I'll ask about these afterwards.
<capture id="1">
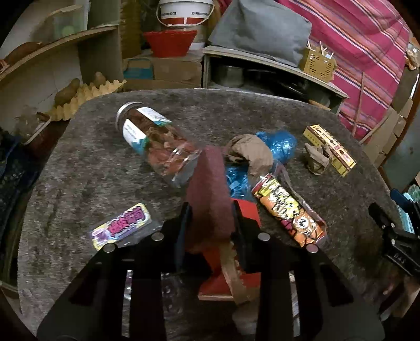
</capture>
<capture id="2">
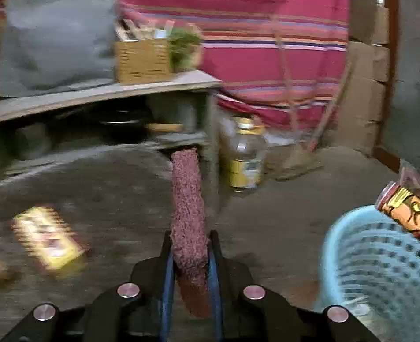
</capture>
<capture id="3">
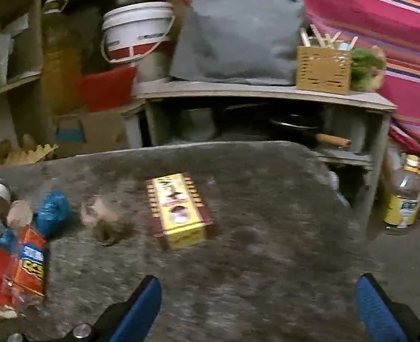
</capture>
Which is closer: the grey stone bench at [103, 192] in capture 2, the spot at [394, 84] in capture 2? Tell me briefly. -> The grey stone bench at [103, 192] in capture 2 is closer to the camera.
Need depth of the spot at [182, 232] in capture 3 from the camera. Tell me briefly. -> Depth: 25.5 centimetres.
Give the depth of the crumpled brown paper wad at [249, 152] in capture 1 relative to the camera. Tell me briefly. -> That's 16.5 centimetres.
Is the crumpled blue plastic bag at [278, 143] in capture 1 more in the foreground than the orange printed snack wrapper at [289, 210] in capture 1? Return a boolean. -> False
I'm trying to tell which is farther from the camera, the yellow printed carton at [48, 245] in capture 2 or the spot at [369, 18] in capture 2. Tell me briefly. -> The spot at [369, 18] in capture 2 is deeper.
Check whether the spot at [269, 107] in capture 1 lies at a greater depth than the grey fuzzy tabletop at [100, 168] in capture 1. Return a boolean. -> True
